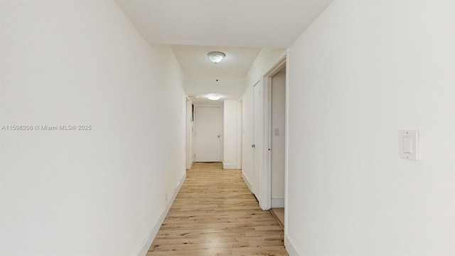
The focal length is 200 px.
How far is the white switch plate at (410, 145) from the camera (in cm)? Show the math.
Edges: (408, 130), (409, 159)
Actual size ≈ 11.6 cm
Size in pixels = √((409 − 408)² + (159 − 130)²) = 29 px
Distance = focal length × actual size ÷ size in pixels = 200 × 11.6 ÷ 29 = 80.0 cm
